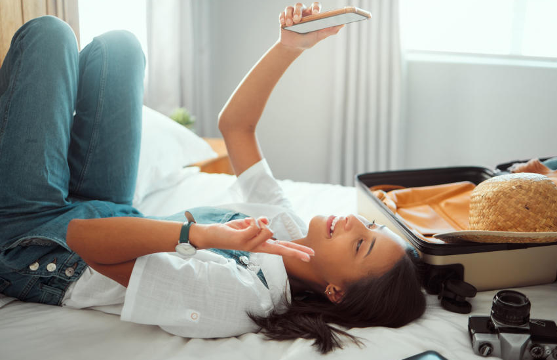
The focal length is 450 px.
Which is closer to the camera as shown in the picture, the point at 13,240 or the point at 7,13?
the point at 13,240

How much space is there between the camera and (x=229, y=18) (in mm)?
2909

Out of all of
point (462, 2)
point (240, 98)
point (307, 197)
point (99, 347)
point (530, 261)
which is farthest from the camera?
point (462, 2)

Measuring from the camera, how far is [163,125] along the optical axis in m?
1.77

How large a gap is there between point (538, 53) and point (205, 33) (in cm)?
193

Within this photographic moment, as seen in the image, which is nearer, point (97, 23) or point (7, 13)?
point (7, 13)

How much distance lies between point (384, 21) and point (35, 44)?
1.99 metres

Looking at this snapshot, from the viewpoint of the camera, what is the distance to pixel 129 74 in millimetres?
1231

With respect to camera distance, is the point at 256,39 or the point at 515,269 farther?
the point at 256,39

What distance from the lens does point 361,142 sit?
2731mm

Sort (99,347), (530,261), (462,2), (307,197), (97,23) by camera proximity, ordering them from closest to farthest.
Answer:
(99,347) < (530,261) < (307,197) < (97,23) < (462,2)

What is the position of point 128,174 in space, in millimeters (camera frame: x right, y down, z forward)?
(-402, -16, 1215)

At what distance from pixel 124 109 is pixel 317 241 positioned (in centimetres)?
63

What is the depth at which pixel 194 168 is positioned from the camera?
1.92 metres

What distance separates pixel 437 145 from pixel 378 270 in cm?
195

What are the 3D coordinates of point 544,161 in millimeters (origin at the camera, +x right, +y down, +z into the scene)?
(880, -61, 1468)

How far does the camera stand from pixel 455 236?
953mm

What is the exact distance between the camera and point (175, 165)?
1.71 meters

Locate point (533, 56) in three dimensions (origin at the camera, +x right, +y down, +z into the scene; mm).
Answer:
(1362, -662, 2372)

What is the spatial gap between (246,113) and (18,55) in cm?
56

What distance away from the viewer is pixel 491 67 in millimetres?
2431

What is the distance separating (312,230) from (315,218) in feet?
0.10

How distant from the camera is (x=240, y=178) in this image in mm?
1236
